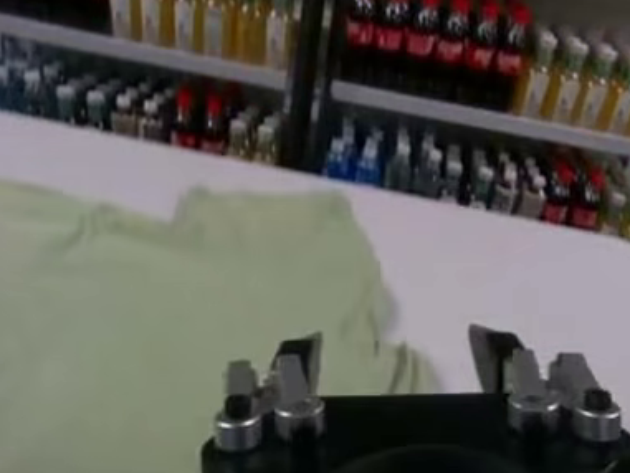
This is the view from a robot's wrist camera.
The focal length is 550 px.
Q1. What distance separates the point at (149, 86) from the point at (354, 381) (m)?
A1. About 1.36 m apart.

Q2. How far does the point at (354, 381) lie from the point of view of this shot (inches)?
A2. Roughly 14 in from the viewpoint.

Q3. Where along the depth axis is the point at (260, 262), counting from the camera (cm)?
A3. That's 48 cm.

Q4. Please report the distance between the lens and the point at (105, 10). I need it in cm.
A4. Looks like 136 cm.

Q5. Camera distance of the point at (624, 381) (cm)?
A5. About 40 cm from the camera.

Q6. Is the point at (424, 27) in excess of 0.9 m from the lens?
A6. yes

